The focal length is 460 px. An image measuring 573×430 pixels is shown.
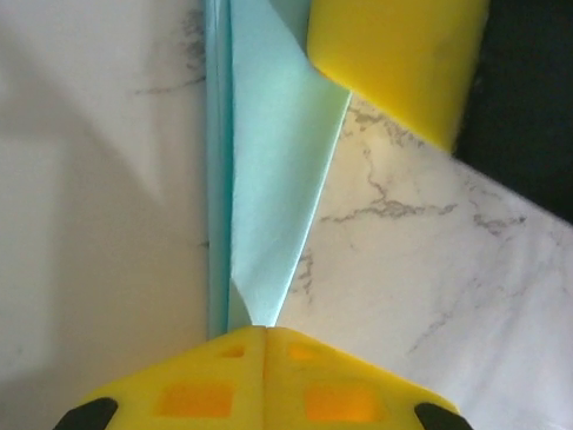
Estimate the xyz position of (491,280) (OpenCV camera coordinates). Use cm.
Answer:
(6.3, 2.0, 14.6)

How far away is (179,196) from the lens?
0.078 meters

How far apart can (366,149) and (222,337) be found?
0.167ft

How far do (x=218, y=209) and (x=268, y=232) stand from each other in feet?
0.041

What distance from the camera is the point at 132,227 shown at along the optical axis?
0.243ft

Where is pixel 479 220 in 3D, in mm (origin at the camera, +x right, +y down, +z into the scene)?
(56, 2, 136)

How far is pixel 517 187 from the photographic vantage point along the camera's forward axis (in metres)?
0.059

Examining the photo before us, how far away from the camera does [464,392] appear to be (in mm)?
149

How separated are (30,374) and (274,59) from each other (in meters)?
0.067

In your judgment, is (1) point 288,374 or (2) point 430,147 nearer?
(1) point 288,374

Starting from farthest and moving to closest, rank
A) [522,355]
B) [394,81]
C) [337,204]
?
[522,355] → [337,204] → [394,81]

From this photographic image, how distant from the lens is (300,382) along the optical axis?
2.74 inches

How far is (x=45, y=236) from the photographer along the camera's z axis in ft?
0.218

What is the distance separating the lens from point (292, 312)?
9.9 centimetres

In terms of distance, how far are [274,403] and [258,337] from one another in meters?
0.022

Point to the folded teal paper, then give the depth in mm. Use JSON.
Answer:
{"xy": [270, 165], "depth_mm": 88}

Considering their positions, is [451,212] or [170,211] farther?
[451,212]

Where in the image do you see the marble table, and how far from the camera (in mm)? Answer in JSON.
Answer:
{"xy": [450, 283], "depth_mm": 133}

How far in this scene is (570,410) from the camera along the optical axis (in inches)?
8.11
